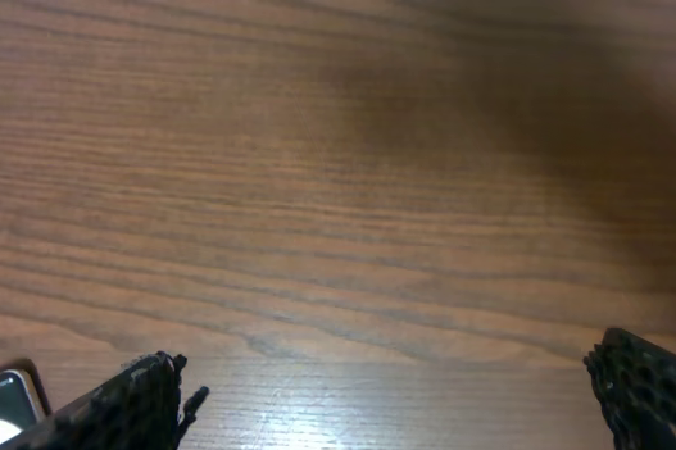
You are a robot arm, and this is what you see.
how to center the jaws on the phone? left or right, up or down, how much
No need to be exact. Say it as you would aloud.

Left by two hundred nine millimetres / down by one hundred eighteen millimetres

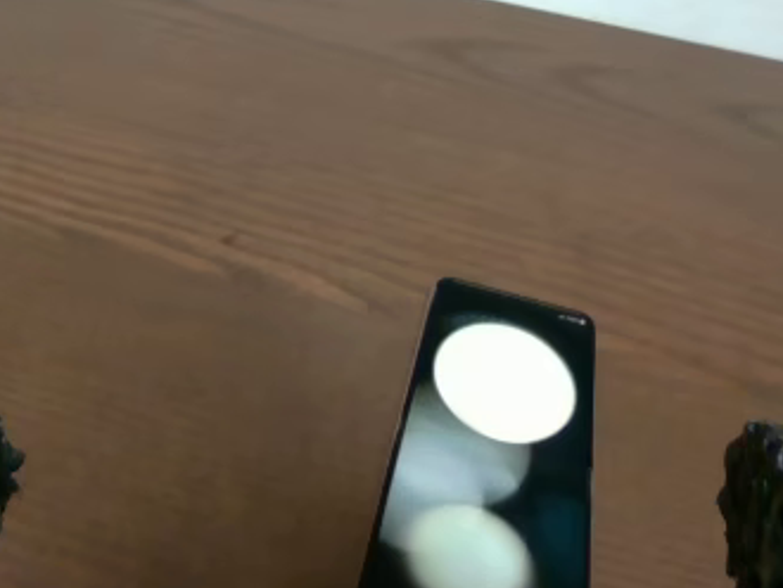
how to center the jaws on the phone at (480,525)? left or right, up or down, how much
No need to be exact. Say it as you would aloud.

Right by thirty-five millimetres / down by one hundred thirty-four millimetres

